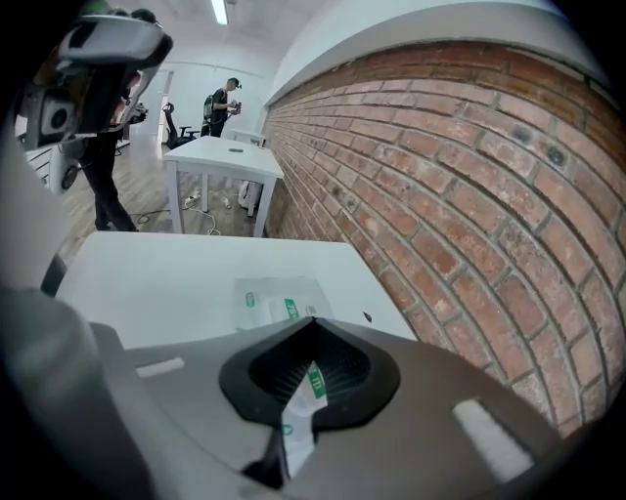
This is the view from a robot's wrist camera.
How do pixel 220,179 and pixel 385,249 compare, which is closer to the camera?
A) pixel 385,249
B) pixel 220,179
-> A) pixel 385,249
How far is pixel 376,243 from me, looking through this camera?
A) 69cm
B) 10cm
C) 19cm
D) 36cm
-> D) 36cm
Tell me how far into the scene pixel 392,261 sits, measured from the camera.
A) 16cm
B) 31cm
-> B) 31cm
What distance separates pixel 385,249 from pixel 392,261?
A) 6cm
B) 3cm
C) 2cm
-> B) 3cm
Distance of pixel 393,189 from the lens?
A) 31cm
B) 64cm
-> A) 31cm
